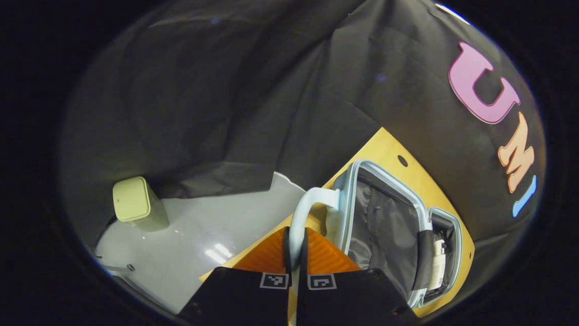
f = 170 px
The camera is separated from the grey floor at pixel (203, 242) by 59.0 centimetres.
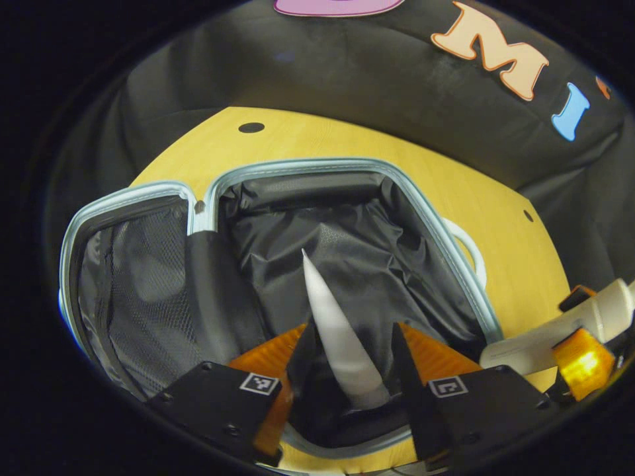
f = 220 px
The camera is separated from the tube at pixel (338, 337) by 13.0 centimetres.
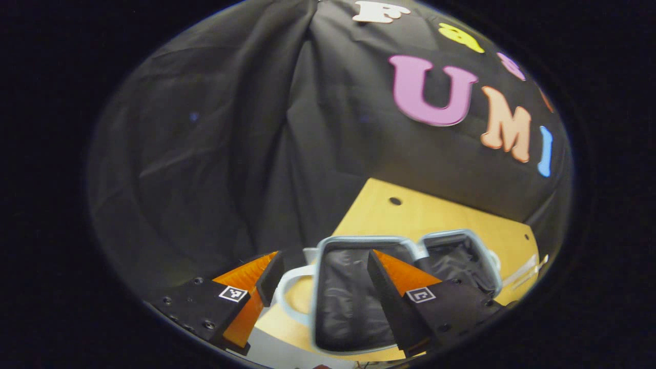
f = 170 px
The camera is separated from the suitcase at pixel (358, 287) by 25.0 centimetres.
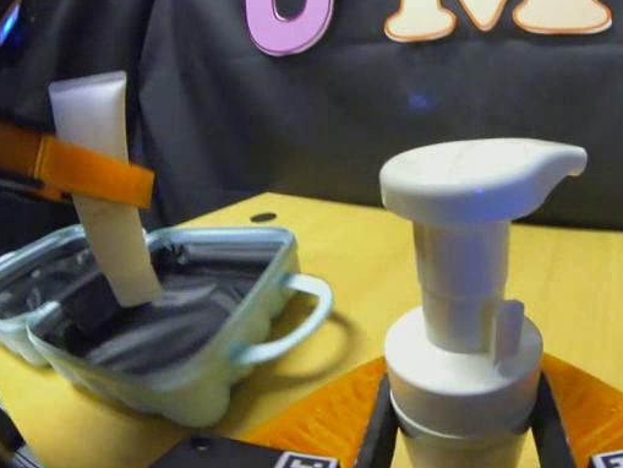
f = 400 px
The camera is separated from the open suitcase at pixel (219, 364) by 31.3 centimetres.
